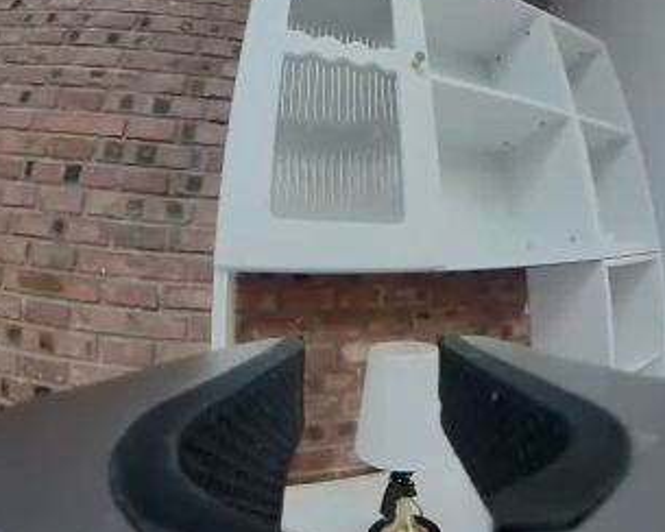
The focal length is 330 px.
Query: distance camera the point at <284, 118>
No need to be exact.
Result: The point at <284, 118> sits 408 mm from the camera.
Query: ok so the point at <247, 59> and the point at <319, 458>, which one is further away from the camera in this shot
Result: Of the point at <247, 59> and the point at <319, 458>, the one with the larger depth is the point at <319, 458>.
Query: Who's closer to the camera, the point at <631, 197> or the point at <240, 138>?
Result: Between the point at <631, 197> and the point at <240, 138>, the one that comes first in depth is the point at <240, 138>.
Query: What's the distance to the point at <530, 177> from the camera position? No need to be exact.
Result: Measured from the camera, the point at <530, 177> is 714 mm away.
